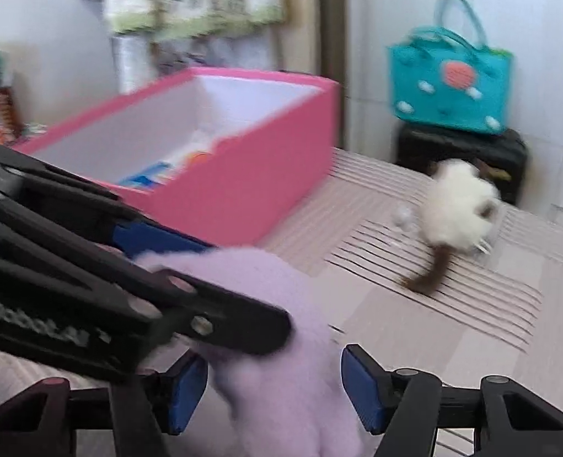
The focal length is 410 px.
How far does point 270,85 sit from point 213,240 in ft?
0.815

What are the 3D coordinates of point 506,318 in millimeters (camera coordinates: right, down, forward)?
(178, 67, 285)

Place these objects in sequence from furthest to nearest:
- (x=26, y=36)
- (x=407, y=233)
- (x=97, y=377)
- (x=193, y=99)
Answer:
(x=26, y=36) → (x=193, y=99) → (x=407, y=233) → (x=97, y=377)

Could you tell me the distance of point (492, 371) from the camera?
247 mm

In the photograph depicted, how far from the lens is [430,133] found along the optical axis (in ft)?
3.130

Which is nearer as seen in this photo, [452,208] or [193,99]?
[452,208]

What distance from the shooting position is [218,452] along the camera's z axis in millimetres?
206

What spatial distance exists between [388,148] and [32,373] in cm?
118.6

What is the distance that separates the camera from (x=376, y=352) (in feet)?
0.880

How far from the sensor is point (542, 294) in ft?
1.001

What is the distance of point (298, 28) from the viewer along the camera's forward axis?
1292 millimetres

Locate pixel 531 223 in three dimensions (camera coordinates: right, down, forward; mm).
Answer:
(276, -11, 396)

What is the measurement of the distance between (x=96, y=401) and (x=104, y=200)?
95mm

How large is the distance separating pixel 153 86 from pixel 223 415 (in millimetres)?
382

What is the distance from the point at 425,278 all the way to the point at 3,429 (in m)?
0.313

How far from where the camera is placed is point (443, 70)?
2.850ft

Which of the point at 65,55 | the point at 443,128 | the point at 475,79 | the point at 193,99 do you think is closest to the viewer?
the point at 193,99

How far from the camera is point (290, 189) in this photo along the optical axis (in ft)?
1.285

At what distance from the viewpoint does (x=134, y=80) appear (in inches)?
42.39

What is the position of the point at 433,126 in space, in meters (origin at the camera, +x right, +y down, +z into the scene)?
(0.383, -0.262, 0.971)

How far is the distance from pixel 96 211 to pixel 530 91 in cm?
114.7

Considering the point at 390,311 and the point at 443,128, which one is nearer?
the point at 390,311

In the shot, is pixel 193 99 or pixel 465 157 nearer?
pixel 193 99
